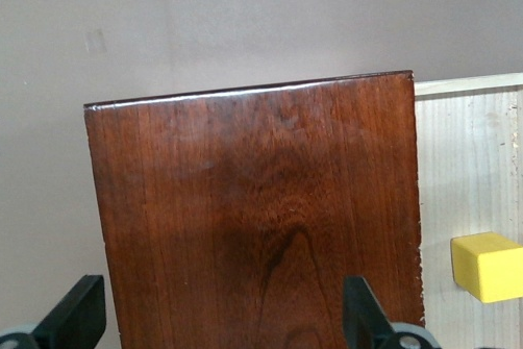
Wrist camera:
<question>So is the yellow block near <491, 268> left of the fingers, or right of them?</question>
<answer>right</answer>
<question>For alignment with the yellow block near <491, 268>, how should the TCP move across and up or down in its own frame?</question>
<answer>23.7 centimetres right and 7.9 centimetres down</answer>
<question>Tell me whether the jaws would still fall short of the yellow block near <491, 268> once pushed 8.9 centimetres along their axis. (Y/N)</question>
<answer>Y</answer>
